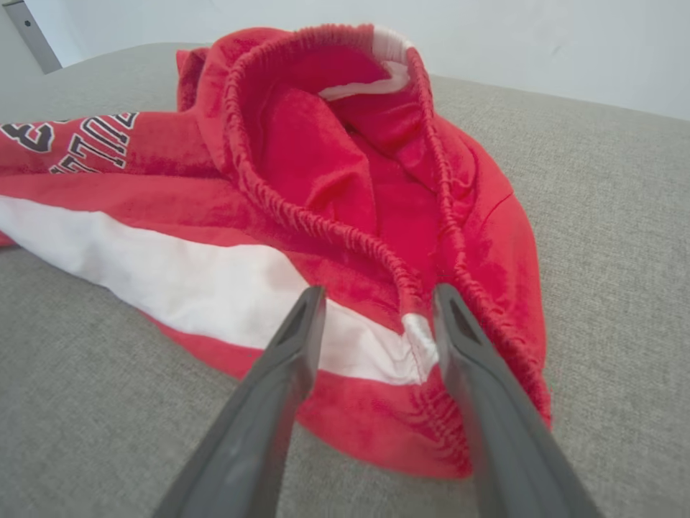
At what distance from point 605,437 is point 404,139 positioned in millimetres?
157

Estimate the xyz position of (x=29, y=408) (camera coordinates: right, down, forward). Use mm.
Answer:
(-113, 53, 132)

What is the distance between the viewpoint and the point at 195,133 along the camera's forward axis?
19.2 centimetres

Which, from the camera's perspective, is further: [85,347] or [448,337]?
[85,347]

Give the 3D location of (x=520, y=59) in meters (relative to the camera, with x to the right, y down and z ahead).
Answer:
(0.225, -0.257, 0.443)

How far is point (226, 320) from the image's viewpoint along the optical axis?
13.2 cm

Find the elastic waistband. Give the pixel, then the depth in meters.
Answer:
(417, 335), 0.108 meters

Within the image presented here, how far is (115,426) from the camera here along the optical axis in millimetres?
122

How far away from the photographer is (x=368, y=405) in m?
0.109

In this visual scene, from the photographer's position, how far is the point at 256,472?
0.197 feet

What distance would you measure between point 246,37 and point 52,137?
11.1cm

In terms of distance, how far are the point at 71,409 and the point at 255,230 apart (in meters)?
0.094

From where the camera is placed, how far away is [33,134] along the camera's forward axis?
0.645ft

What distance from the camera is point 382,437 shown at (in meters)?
0.104

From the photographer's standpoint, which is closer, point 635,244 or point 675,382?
point 675,382

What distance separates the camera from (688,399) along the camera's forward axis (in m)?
0.096
